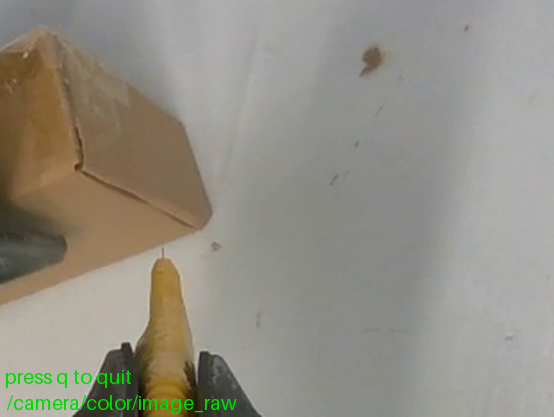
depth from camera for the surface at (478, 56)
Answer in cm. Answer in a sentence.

Its depth is about 27.9 cm.

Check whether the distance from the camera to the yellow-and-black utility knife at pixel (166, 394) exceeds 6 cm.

Yes.

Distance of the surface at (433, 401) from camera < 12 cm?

No.

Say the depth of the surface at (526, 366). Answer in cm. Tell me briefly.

About 25.4 cm from the camera.

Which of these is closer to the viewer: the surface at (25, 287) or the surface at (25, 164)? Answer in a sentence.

It's the surface at (25, 164).

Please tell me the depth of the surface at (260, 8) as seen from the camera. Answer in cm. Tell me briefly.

Looks like 31.2 cm.

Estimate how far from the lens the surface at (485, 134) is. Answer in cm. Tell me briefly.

Roughly 27.3 cm from the viewpoint.

